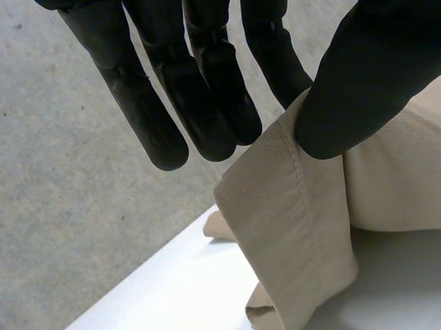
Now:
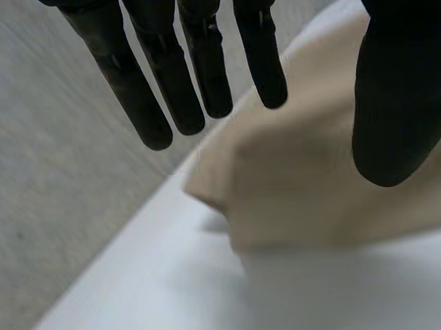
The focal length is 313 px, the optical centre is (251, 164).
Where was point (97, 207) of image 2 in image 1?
[174, 206]
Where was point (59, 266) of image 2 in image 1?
[143, 243]
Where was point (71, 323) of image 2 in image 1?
[145, 286]
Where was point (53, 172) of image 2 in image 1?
[149, 177]
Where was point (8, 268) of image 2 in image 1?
[113, 237]
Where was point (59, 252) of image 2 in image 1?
[144, 233]
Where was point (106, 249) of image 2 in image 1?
[175, 238]
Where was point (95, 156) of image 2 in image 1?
[178, 168]
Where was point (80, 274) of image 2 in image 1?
[155, 252]
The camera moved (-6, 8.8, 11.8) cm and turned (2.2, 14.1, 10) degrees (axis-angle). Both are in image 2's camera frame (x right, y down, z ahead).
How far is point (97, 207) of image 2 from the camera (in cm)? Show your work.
Match in image 1: (174, 206)
Lens distortion: small
Without the rotation = (174, 206) rotated by (-2.2, -14.1, -10) degrees = (96, 244)
Shift in y = 244 - 207 = 37 px
Pixels from centre = 244 - 164 = 80 px
Depth = (focal length × move down - pixels from centre × move ahead) / shift = (313 × 8.8 - 80 × 11.8) / 37 = (2754.4 - 944) / 37 = 1810.4 / 37 = 48.9 cm
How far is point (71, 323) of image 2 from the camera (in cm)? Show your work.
Match in image 1: (145, 286)
Lens distortion: small
Without the rotation = (145, 286) rotated by (-2.2, -14.1, -10) degrees = (75, 342)
Shift in y = 342 - 323 = 19 px
Pixels from centre = 342 - 164 = 178 px
Depth = (focal length × move down - pixels from centre × move ahead) / shift = (313 × 8.8 - 178 × 11.8) / 19 = (2754.4 - 2100.4) / 19 = 654 / 19 = 34.4 cm
